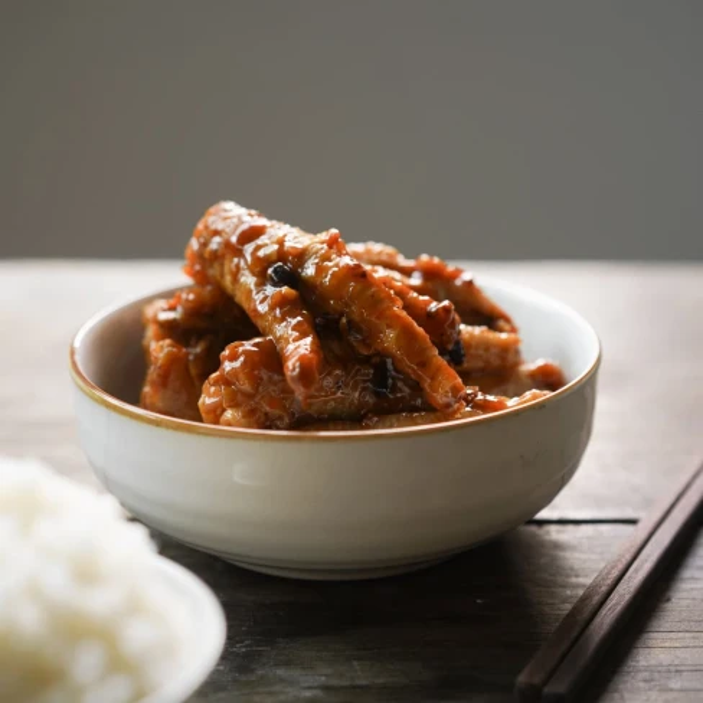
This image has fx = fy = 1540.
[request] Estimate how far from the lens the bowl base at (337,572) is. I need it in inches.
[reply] 17.2 inches
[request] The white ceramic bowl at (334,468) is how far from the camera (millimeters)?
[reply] 406 millimeters
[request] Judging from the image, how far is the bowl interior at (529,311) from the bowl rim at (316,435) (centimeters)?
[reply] 15.2 centimeters
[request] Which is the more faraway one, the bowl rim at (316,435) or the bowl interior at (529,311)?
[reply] the bowl interior
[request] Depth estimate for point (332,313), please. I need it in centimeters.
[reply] 44.5 centimeters
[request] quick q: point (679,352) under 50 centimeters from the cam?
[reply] no
